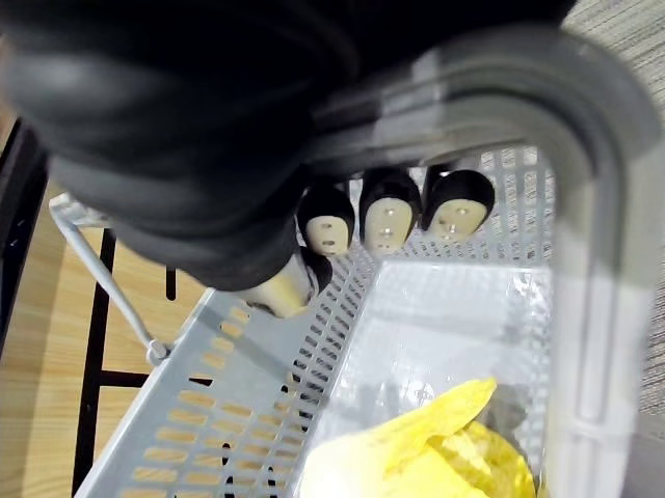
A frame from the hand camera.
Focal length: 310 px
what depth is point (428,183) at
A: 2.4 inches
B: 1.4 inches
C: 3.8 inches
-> C: 3.8 inches
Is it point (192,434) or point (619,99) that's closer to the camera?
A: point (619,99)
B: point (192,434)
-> A: point (619,99)
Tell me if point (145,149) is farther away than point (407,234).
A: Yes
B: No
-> B: No
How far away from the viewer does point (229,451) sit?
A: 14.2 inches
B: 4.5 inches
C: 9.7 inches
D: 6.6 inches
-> C: 9.7 inches
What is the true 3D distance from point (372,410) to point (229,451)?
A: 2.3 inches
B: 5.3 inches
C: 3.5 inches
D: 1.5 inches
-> B: 5.3 inches
